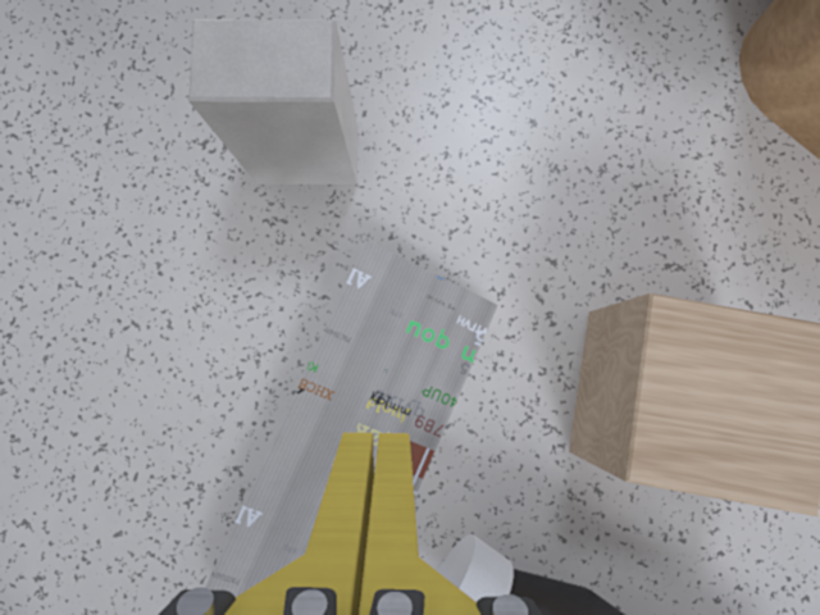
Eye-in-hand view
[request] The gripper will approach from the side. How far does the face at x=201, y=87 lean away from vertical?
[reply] 90 degrees
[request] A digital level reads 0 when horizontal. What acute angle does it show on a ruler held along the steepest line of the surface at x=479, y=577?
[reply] 38 degrees
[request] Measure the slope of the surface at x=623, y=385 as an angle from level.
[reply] 90 degrees
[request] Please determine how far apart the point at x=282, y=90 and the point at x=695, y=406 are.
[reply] 13 cm
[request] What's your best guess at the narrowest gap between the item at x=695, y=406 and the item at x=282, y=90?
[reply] 9 cm
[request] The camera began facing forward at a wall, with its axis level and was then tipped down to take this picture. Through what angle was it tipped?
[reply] 84 degrees
